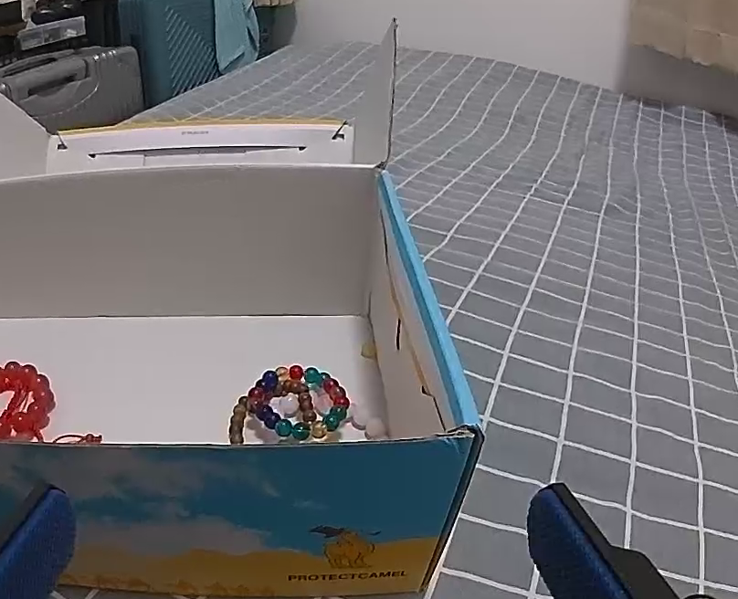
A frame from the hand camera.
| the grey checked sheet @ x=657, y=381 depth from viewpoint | 38 centimeters |
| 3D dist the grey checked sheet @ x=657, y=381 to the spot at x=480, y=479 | 18 centimeters |
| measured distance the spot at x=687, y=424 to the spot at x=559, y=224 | 34 centimeters |
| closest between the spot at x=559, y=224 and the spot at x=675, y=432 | The spot at x=675, y=432 |
